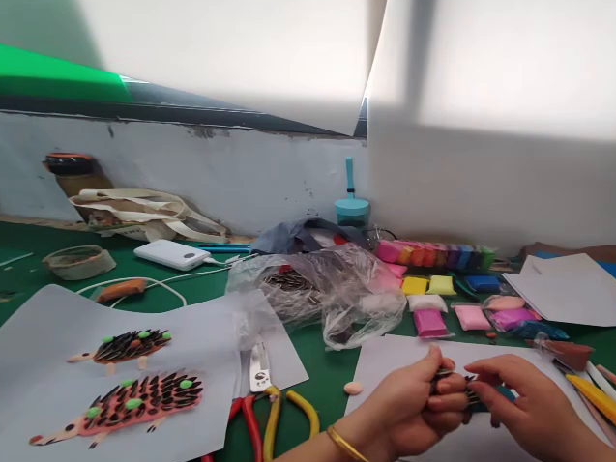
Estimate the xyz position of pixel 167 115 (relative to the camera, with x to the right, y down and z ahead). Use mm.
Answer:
(-257, -299, 735)

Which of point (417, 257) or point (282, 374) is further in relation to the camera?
point (417, 257)

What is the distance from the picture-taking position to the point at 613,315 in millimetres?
409

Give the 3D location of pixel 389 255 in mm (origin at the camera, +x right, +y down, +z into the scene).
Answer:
(169, 69, 623)

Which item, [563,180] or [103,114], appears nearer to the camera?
[563,180]

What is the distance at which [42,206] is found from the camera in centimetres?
105.8

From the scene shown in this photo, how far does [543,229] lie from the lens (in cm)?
57.6

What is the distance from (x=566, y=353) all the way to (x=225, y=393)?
46.4cm

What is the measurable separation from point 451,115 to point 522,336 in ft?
1.704

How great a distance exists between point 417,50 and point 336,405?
27.63 inches

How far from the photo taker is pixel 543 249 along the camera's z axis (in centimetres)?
58.6

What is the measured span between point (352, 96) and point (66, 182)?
0.675 metres

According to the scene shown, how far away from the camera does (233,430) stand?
0.360 m

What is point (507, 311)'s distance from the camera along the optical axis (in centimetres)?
45.3

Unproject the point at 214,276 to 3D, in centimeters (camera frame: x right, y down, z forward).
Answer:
(-18.1, 12.8, 71.6)

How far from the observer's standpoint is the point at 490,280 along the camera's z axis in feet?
1.790

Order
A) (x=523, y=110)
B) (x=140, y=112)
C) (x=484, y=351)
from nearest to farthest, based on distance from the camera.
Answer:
(x=484, y=351), (x=523, y=110), (x=140, y=112)

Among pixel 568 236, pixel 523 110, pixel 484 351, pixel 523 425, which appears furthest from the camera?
pixel 568 236

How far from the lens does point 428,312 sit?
480mm

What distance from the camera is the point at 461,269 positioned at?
0.595 m

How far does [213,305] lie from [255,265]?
4.25 inches

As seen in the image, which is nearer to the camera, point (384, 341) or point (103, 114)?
point (384, 341)

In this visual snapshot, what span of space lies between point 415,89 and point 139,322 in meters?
0.655
